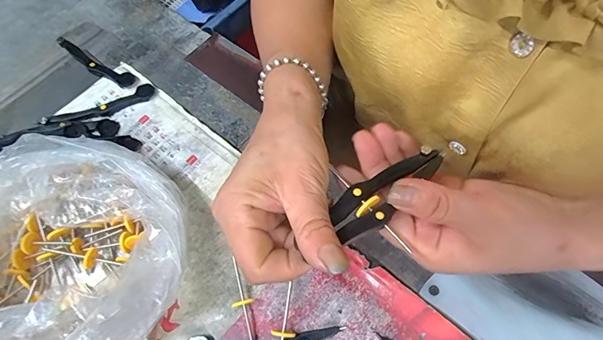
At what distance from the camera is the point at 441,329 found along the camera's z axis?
26.9 cm

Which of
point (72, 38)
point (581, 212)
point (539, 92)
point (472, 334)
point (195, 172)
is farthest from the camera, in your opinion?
point (72, 38)

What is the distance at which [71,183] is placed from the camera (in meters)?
0.299

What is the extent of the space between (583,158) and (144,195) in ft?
0.946

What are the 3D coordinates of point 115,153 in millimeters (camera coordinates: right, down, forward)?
(-147, -13, 303)

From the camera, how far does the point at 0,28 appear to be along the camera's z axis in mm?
440

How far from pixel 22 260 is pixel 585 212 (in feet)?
1.343

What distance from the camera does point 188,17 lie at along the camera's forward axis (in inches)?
26.17

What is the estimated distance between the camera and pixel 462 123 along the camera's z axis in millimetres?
244

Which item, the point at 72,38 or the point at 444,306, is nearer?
the point at 444,306

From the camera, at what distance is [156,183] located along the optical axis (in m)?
0.298

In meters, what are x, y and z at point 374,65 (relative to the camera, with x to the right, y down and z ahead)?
(0.051, -0.071, 0.256)

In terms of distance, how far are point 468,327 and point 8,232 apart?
0.371 meters

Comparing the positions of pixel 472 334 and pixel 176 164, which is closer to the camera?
pixel 472 334

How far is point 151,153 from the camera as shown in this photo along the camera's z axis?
0.356 m

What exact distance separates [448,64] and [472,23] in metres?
0.026

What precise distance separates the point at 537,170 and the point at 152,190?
0.268 m

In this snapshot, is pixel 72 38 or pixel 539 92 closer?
pixel 539 92

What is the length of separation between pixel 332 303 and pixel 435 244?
0.106 meters

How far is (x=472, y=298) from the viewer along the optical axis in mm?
274

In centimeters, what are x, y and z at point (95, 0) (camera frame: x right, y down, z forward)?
(-24.0, -19.8, 45.3)

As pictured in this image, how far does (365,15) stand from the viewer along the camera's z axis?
0.242 metres

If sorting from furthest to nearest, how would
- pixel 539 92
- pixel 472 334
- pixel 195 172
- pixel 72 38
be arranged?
pixel 72 38 → pixel 195 172 → pixel 472 334 → pixel 539 92
